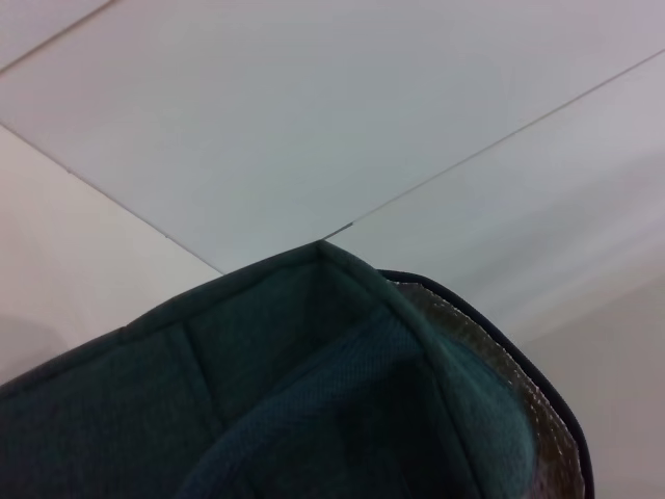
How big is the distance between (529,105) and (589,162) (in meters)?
0.23

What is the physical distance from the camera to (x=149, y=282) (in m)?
0.48

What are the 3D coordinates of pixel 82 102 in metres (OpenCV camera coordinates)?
(-0.155, -0.096, 0.406)

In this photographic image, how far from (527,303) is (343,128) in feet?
2.96

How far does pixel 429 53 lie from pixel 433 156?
15.5 centimetres

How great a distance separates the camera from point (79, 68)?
15.12 inches

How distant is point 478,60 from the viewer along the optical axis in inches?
21.14

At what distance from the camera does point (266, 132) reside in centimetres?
50.4

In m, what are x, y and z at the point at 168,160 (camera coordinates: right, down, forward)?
(-0.120, -0.071, 0.486)

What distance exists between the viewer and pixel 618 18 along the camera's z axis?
566mm

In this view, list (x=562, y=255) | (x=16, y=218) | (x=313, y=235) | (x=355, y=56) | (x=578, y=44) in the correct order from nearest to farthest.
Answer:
(x=16, y=218)
(x=355, y=56)
(x=578, y=44)
(x=313, y=235)
(x=562, y=255)

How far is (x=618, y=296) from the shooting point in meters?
1.71

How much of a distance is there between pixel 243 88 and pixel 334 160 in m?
0.14

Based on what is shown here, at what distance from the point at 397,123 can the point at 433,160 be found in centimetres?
10.0

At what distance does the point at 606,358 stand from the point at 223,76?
1554 mm

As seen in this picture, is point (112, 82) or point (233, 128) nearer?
point (112, 82)

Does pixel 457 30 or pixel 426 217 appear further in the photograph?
pixel 426 217

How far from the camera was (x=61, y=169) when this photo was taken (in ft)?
1.44

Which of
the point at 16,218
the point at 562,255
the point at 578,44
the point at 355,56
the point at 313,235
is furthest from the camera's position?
the point at 562,255

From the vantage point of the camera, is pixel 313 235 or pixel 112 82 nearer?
pixel 112 82

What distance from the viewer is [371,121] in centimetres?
54.9

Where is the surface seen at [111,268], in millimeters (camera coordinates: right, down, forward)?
(-147, 11, 437)

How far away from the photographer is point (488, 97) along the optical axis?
1.939ft
